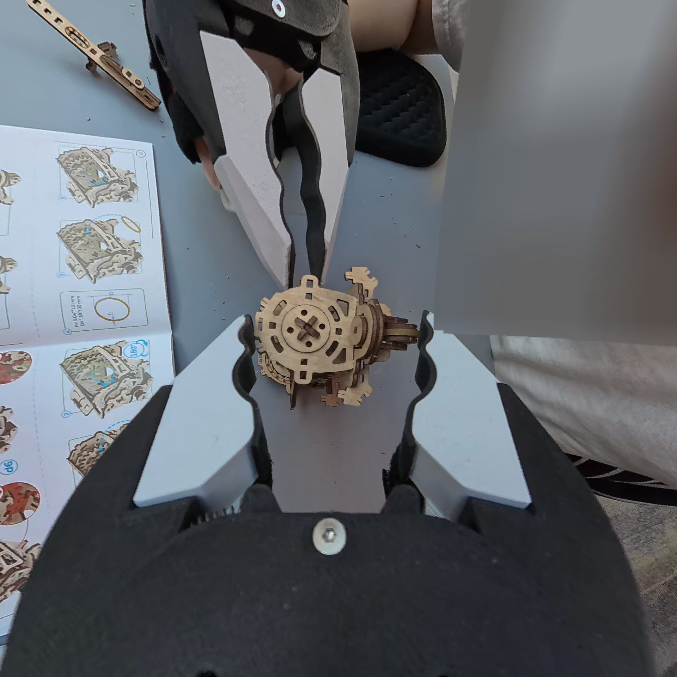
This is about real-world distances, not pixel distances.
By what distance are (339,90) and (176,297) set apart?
0.167 metres

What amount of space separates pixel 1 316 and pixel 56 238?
0.186 ft

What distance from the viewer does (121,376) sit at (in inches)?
6.99

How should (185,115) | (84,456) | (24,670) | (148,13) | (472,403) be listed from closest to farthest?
(24,670) < (472,403) < (148,13) < (185,115) < (84,456)

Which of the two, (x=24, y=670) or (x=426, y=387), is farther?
(x=426, y=387)

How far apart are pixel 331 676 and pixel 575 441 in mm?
321

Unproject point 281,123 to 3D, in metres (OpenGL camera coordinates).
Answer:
(-0.032, 0.121, -0.160)

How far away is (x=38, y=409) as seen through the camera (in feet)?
0.532

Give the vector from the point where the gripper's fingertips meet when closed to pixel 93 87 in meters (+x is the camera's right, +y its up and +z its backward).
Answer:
(-0.184, 0.175, -0.061)

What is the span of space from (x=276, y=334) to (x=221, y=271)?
0.384 feet

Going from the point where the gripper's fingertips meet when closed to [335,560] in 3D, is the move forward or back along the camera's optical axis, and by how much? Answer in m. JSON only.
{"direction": "back", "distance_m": 0.105}

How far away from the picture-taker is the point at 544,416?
10.76 inches

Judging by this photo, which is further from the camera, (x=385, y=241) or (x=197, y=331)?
(x=385, y=241)

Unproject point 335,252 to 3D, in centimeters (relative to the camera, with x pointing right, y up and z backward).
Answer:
(-0.3, 7.9, -26.2)

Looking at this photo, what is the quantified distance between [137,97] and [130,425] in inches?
10.70

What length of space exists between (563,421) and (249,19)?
1.133ft

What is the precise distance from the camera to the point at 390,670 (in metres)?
0.037

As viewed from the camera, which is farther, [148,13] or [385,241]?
[385,241]

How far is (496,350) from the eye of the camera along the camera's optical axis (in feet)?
0.962

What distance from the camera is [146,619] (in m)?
0.041

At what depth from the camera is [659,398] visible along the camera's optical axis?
0.637 ft

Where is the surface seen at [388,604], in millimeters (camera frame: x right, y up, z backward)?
(7, -40, -43)

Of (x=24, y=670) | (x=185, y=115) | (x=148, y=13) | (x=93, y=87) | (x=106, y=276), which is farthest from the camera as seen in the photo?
(x=93, y=87)

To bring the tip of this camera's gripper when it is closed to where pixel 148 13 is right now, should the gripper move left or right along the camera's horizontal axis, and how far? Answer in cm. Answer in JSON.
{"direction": "left", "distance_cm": 6.8}

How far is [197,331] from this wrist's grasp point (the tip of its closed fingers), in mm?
119

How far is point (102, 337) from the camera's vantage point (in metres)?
0.187

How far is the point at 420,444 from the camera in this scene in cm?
7.0
